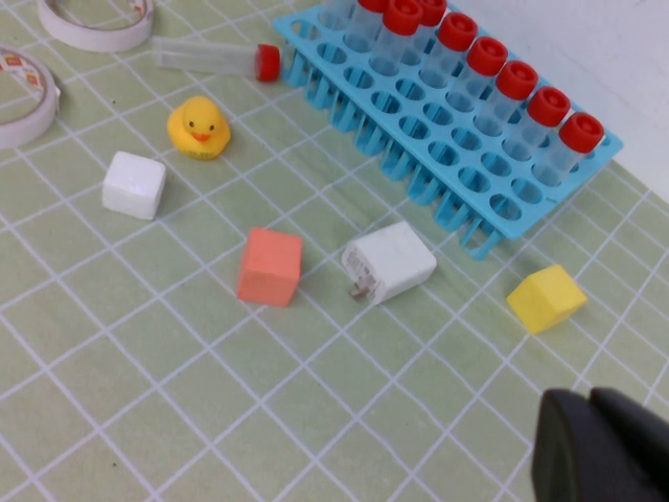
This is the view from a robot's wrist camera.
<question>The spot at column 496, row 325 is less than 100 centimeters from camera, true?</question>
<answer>Yes.</answer>
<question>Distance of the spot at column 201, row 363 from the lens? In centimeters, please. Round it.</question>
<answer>Its depth is about 41 centimeters.</answer>
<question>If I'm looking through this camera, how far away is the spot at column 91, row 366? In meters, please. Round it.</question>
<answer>It's about 0.39 meters away.</answer>
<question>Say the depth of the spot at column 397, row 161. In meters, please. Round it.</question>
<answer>It's roughly 0.56 meters from the lens.</answer>
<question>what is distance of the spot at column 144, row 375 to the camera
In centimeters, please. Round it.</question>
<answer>Approximately 39 centimeters.</answer>
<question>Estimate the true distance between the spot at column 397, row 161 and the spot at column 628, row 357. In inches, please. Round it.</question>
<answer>Around 10 inches.</answer>
